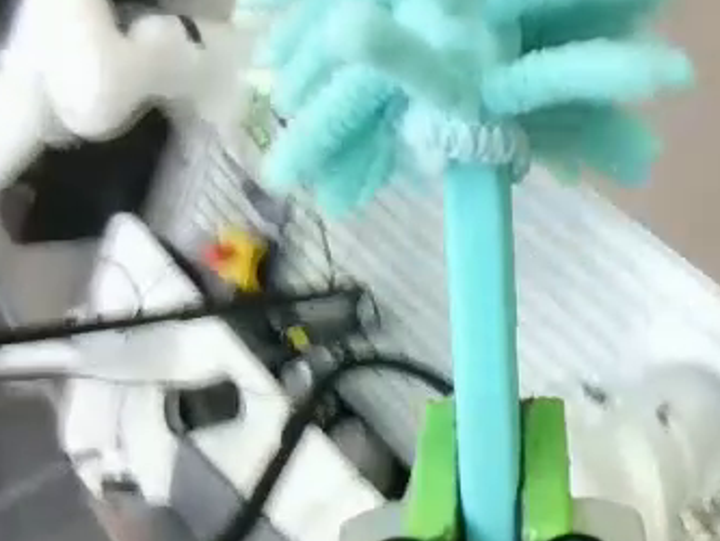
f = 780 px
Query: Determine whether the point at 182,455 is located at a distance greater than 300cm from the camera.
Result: No.
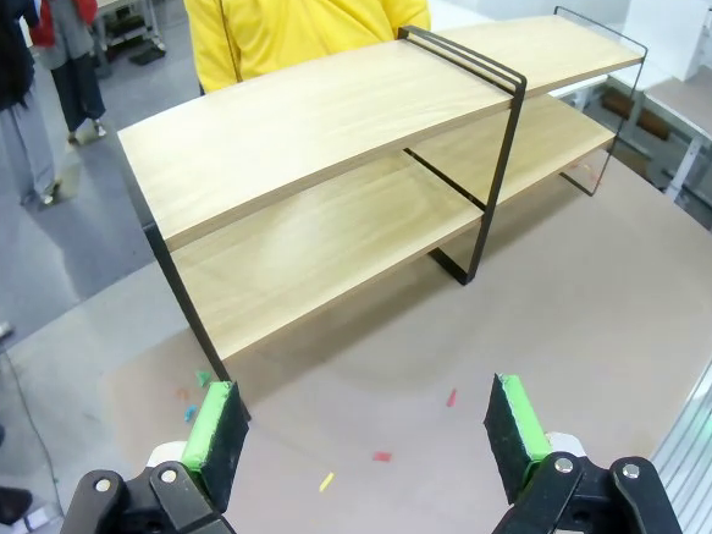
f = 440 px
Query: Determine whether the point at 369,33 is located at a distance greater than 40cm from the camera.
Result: Yes.
